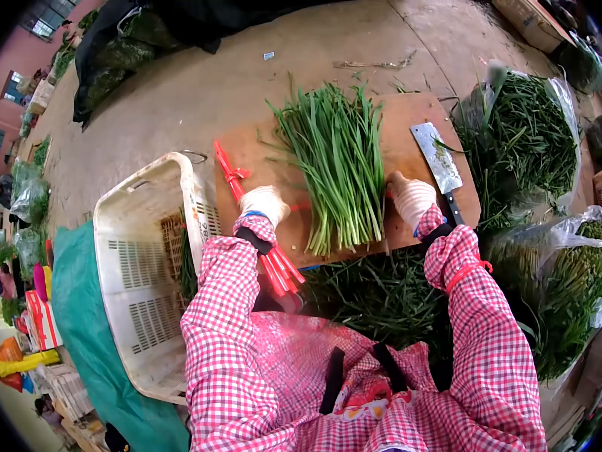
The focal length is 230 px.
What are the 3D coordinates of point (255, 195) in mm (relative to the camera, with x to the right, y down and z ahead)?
(-83, -55, 413)

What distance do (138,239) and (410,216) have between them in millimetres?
881

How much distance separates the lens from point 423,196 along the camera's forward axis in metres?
0.375

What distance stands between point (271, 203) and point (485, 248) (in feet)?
2.027

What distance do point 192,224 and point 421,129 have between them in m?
0.572

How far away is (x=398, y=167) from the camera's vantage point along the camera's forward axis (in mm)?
468

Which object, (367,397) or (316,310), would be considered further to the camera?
(316,310)

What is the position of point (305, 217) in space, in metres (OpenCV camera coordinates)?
(0.009, -0.018, 0.488)

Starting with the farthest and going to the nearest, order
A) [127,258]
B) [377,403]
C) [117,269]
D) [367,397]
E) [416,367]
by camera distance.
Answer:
[127,258]
[117,269]
[416,367]
[367,397]
[377,403]

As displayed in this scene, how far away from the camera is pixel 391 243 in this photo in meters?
0.468

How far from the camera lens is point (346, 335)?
595 mm

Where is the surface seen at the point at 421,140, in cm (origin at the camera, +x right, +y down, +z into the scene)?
(27.7, -19.8, 45.8)

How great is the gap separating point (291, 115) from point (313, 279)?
49.9 centimetres

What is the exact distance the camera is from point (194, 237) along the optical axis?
0.467m

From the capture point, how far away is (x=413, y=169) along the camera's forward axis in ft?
1.529

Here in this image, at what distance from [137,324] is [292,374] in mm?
603

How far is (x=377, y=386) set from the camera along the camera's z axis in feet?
1.116

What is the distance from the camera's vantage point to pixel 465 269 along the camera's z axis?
275 millimetres

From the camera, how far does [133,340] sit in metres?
0.562

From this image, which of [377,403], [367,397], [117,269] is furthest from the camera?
[117,269]

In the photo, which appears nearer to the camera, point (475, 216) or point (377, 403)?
point (377, 403)

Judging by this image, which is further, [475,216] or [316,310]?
[316,310]

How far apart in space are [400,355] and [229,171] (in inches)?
24.08
